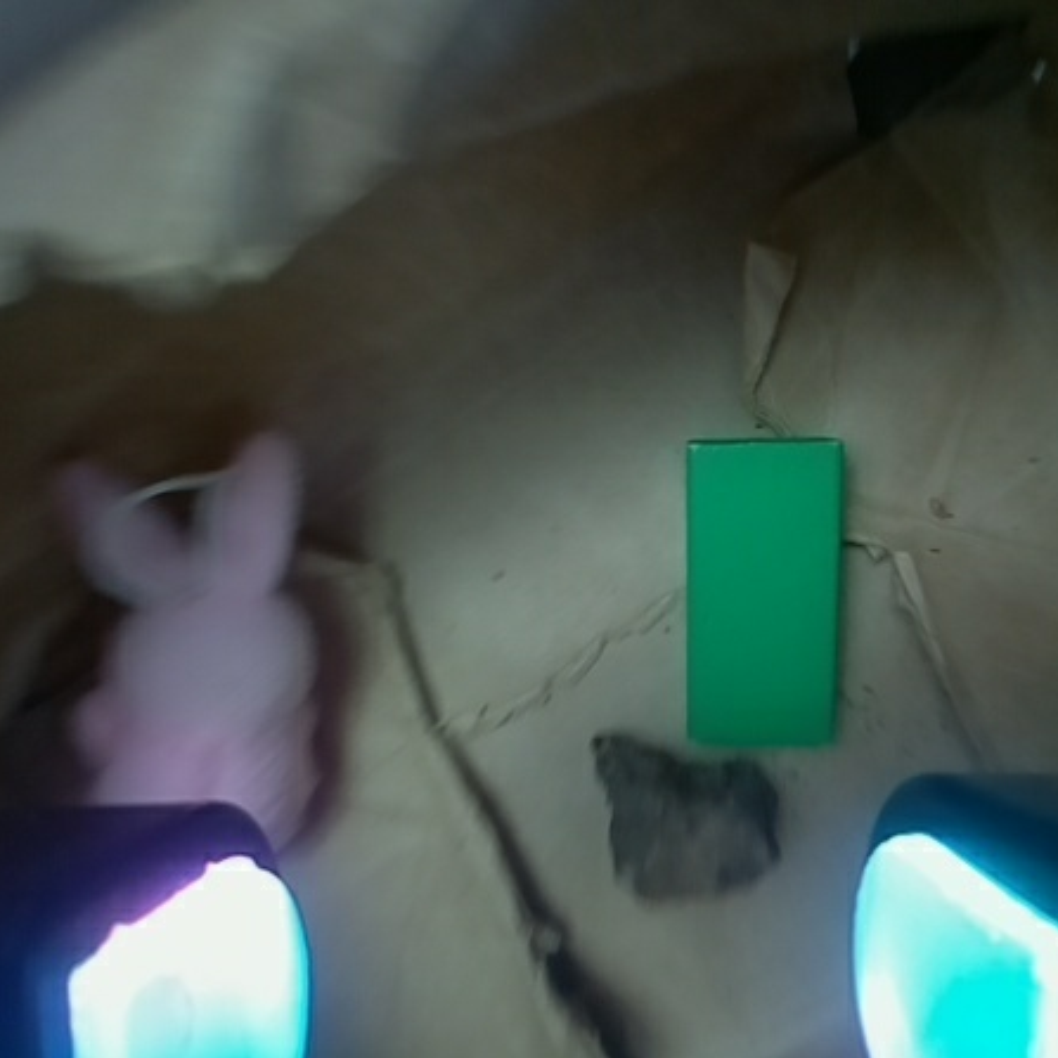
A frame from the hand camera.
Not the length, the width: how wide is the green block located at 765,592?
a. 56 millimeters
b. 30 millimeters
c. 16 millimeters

b.

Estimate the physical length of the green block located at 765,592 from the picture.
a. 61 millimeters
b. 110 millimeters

a.

